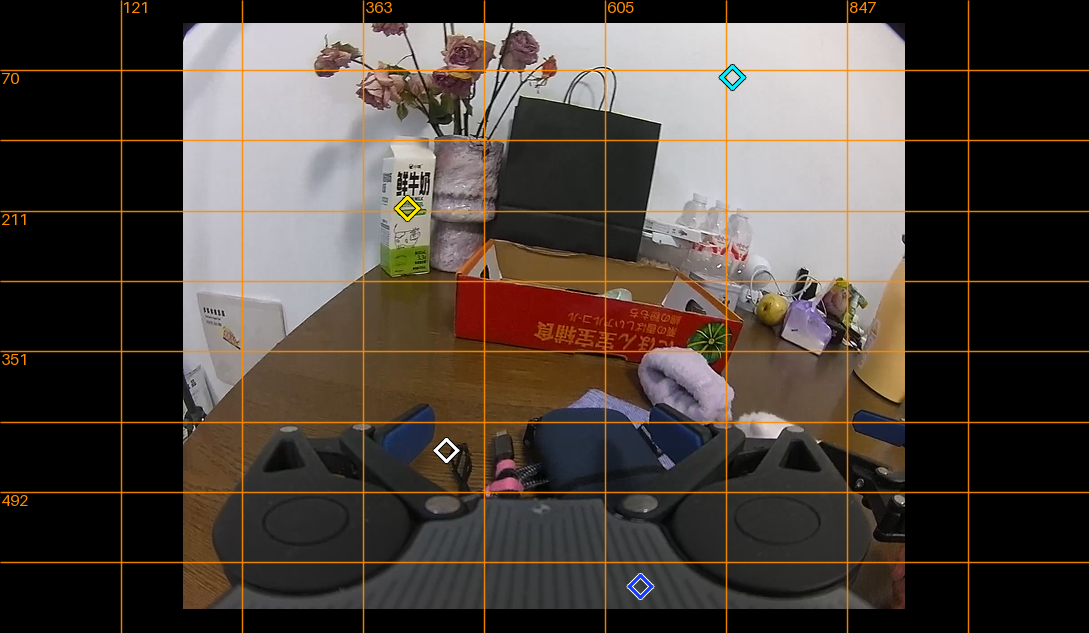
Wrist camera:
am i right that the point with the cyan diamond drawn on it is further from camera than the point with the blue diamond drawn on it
Yes.
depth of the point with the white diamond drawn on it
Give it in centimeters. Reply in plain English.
That's 20.8 centimetres.
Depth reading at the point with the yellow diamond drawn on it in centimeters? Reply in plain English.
Roughly 47.9 centimetres.
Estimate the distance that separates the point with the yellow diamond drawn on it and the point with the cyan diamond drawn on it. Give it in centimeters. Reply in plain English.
Looks like 75.5 centimetres.
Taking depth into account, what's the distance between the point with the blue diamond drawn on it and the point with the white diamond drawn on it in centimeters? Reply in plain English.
It's about 19.4 centimetres.
